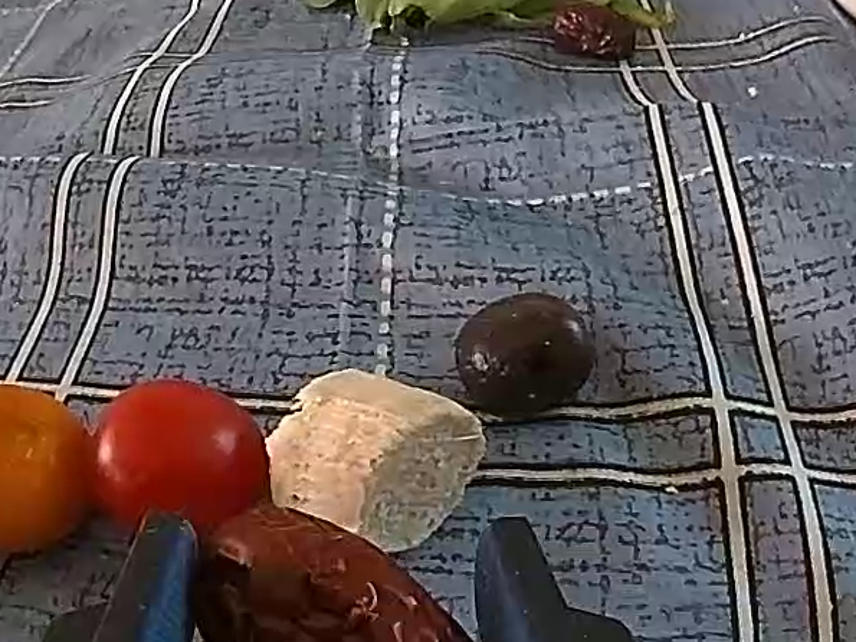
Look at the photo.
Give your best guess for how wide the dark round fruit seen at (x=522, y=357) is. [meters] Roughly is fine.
I'd estimate 0.03 meters.
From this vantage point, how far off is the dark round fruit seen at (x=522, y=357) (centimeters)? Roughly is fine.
Maybe 16 centimeters.
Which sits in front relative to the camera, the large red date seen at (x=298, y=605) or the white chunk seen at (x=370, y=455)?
The large red date is closest.
